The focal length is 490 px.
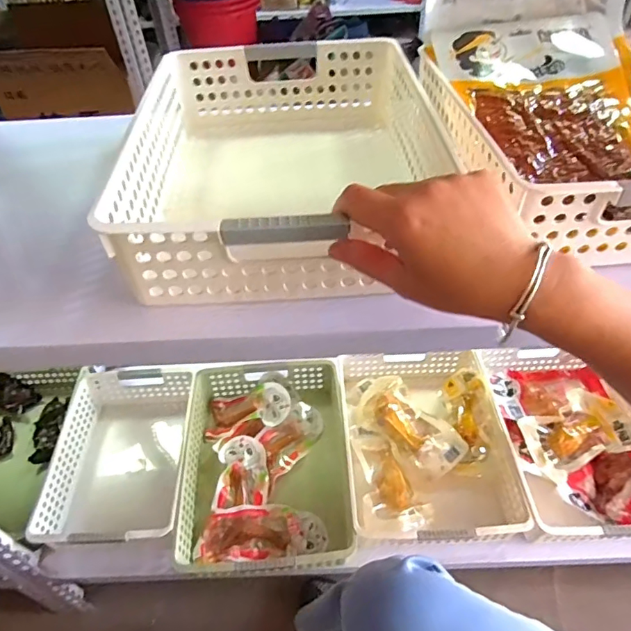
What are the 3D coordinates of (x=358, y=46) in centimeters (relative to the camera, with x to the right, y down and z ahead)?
(4.8, -29.9, 54.1)

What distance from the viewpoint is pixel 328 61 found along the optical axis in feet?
1.807

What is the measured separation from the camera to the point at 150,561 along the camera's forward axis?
751 mm

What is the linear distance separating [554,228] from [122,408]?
0.844m

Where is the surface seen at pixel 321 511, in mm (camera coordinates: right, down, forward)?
(10, 334, 829)

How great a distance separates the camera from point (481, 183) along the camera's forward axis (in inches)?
10.95

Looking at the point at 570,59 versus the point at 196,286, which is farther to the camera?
the point at 570,59

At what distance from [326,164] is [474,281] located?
12.48 inches

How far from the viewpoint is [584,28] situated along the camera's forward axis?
0.489 metres

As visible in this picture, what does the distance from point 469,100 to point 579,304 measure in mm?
278

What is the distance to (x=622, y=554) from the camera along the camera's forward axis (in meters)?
0.744

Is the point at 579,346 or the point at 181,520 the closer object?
the point at 579,346

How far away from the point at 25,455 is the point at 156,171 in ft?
2.322

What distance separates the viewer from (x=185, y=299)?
0.361 metres

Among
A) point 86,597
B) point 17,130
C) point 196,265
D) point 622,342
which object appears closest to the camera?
point 622,342

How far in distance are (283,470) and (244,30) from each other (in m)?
1.813

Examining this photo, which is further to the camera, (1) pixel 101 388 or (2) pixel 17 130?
(1) pixel 101 388

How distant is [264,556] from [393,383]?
0.351m

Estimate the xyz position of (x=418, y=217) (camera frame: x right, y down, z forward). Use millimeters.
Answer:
(57, -55, 270)

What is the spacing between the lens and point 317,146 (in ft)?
1.808

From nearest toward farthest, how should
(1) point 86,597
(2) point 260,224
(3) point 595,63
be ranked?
(2) point 260,224, (3) point 595,63, (1) point 86,597

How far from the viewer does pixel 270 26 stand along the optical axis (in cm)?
205.2

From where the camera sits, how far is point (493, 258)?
260 millimetres
